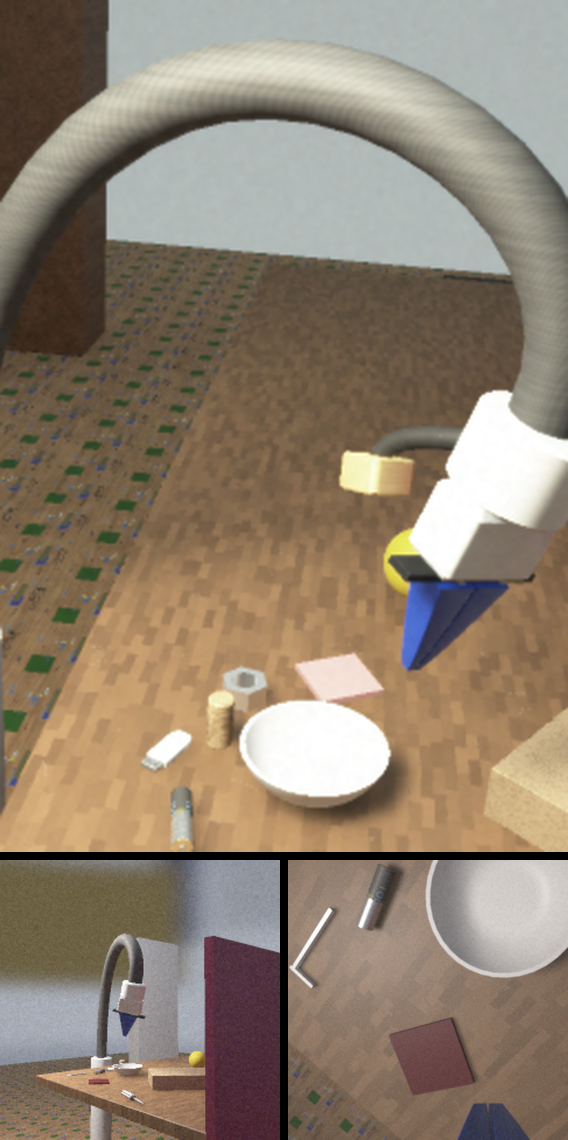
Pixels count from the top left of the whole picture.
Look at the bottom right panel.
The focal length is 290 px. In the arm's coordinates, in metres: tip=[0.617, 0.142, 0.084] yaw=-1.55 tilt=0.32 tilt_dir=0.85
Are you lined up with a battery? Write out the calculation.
Battery: pixel (375, 897)
Where the gripper would land: (511, 1001)
Error right in the picture ≈ -0.106 m
Error up in the picture ≈ 0.078 m
Picture right, in the arm's axes = (cos(yaw), sin(yaw)) = (cos(-1.55), sin(-1.55)) = (0.021, -1.000)
Picture up, in the arm's axes = (-sin(yaw), cos(yaw)) = (1.000, 0.021)
Move = error right × picture right + error up × picture up = -0.106 × (0.021, -1.000) + 0.078 × (1.000, 0.021) = (0.076, 0.108) m
Goal = tip + move = (0.617, 0.142) + (0.076, 0.108) = (0.693, 0.250) m
Distance to move = √(0.076² + 0.108²) = 0.132 m
Lined up (within 0.02 m)? 0.132 ≥ 0.02, so no
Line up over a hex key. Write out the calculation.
Hex key: pixel (309, 947)
Where the gripper would land: (511, 1001)
Error right in the picture ≈ -0.179 m
Error up in the picture ≈ 0.038 m
Picture right, in the arm's axes = (cos(yaw), sin(yaw)) = (cos(-1.55), sin(-1.55)) = (0.021, -1.000)
Picture up, in the arm's axes = (-sin(yaw), cos(yaw)) = (1.000, 0.021)
Move = error right × picture right + error up × picture up = -0.179 × (0.021, -1.000) + 0.038 × (1.000, 0.021) = (0.034, 0.180) m
Goal = tip + move = (0.617, 0.142) + (0.034, 0.180) = (0.651, 0.322) m
Distance to move = √(0.034² + 0.180²) = 0.183 m
Lined up before moving (within 0.02 m)? 0.183 ≥ 0.02, so no
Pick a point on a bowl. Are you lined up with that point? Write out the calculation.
Bowl: pixel (506, 903)
Where the gripper would land: (511, 1001)
Error right in the picture ≈ -0.007 m
Error up in the picture ≈ 0.074 m
Picture right, in the arm's axes = (cos(yaw), sin(yaw)) = (cos(-1.55), sin(-1.55)) = (0.021, -1.000)
Picture up, in the arm's axes = (-sin(yaw), cos(yaw)) = (1.000, 0.021)
Move = error right × picture right + error up × picture up = -0.007 × (0.021, -1.000) + 0.074 × (1.000, 0.021) = (0.074, 0.009) m
Goal = tip + move = (0.617, 0.142) + (0.074, 0.009) = (0.691, 0.151) m
Distance to move = √(0.074² + 0.009²) = 0.075 m
Lined up (within 0.02 m)? 0.075 ≥ 0.02, so no
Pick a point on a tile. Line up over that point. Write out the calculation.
Tile: pixel (432, 1057)
Where the gripper would land: (511, 1001)
Error right in the picture ≈ -0.066 m
Error up in the picture ≈ -0.056 m
Picture right, in the arm's axes = (cos(yaw), sin(yaw)) = (cos(-1.55), sin(-1.55)) = (0.021, -1.000)
Picture up, in the arm's axes = (-sin(yaw), cos(yaw)) = (1.000, 0.021)
Move = error right × picture right + error up × picture up = -0.066 × (0.021, -1.000) + (-0.056) × (1.000, 0.021) = (-0.057, 0.065) m
Goal = tip + move = (0.617, 0.142) + (-0.057, 0.065) = (0.560, 0.207) m
Distance to move = √((-0.057)² + 0.065²) = 0.086 m
Lined up before moving (within 0.02 m)? 0.086 ≥ 0.02, so no
